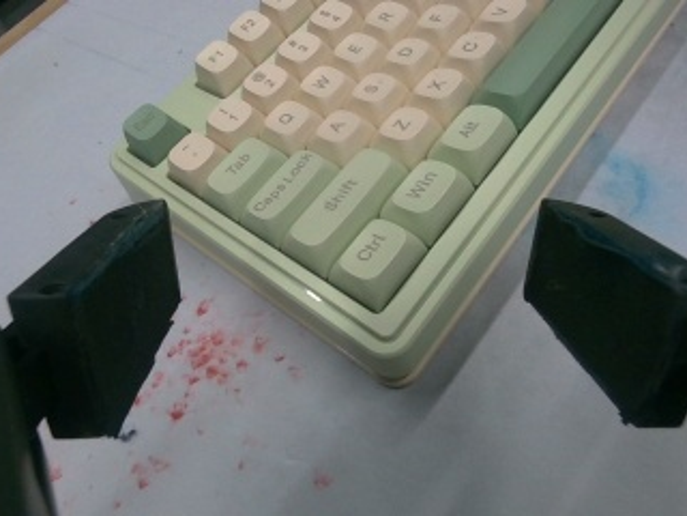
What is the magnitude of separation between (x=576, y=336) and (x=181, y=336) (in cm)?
12.4

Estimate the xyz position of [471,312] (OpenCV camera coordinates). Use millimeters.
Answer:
(37, 16, 137)

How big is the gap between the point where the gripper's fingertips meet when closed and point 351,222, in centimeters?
2.3

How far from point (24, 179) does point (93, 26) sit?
0.140 m

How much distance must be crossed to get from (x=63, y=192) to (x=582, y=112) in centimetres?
22.6

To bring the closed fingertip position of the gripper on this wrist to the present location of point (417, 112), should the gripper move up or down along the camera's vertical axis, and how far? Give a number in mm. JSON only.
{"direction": "up", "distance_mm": 40}

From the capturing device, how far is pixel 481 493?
11.2cm

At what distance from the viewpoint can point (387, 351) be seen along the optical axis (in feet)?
0.386

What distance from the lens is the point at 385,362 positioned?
11.9 centimetres

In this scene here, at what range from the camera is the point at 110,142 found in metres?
0.236

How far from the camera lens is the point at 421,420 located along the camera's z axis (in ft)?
0.410

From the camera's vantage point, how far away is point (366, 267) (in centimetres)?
12.0

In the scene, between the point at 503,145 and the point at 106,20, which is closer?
the point at 503,145

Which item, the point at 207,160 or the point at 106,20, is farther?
the point at 106,20

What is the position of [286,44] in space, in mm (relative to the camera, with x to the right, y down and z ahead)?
(-21, -79, 172)

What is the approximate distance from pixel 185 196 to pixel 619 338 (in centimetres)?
13.0

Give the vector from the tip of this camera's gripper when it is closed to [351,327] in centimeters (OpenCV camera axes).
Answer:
(0.1, 2.3, 1.4)

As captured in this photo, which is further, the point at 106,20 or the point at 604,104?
the point at 106,20

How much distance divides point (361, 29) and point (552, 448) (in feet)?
0.500

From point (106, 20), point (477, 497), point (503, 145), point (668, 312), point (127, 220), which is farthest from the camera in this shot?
point (106, 20)

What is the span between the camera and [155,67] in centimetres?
26.2

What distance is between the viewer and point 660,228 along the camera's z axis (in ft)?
0.441

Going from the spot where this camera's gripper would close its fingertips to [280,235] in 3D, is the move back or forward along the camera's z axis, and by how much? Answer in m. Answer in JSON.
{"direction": "forward", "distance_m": 0.030}

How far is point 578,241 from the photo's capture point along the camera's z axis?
87mm

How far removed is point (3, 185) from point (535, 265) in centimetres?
26.8

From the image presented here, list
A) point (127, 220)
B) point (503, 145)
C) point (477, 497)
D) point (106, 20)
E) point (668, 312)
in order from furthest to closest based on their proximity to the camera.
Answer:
point (106, 20) → point (503, 145) → point (477, 497) → point (127, 220) → point (668, 312)

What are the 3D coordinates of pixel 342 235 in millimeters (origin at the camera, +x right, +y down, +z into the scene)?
(0, -6, 129)
